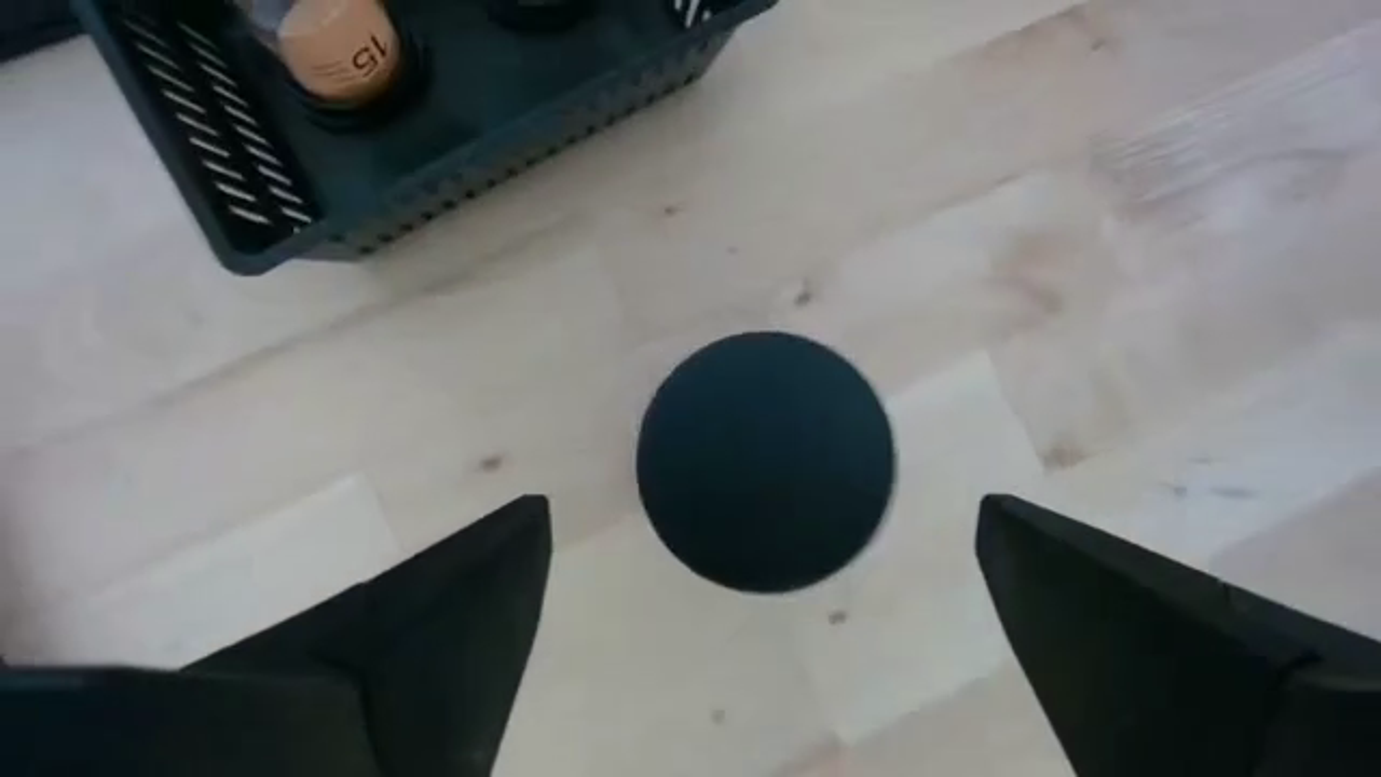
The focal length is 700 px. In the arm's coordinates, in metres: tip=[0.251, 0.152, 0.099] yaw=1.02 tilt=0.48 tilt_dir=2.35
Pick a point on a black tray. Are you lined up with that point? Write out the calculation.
Black tray: at (309, 184)
Spot straight below the gripper: (688, 497)
Offset right in the picture ~ -0.119 m
Offset up in the picture ~ 0.098 m
Picture right, in the arm's axes = (cos(yaw), sin(yaw)) = (cos(1.02), sin(1.02)) = (0.523, 0.852)
Picture up, in the arm's axes = (-sin(yaw), cos(yaw)) = (-0.852, 0.523)
Move = offset right * picture right + offset up * picture up = -0.119 * (0.523, 0.852) + 0.098 * (-0.852, 0.523) = (-0.146, -0.050) m
Goal = tip + move = (0.251, 0.152) + (-0.146, -0.050) = (0.105, 0.102) m
Distance to move = sqrt((-0.146)**2 + (-0.050)**2) = 0.154 m
Lined up (within 0.02 m)? 0.154 >= 0.02, so no
